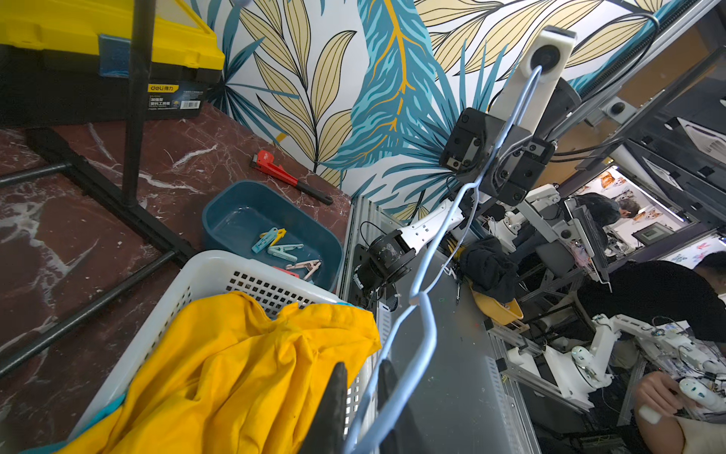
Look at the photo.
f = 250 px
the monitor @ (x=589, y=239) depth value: 53.2 centimetres
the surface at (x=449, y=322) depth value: 70.4 centimetres
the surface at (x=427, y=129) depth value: 69.3 centimetres
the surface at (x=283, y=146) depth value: 76.0 centimetres
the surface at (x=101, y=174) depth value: 38.4 centimetres
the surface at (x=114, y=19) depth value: 36.4 centimetres
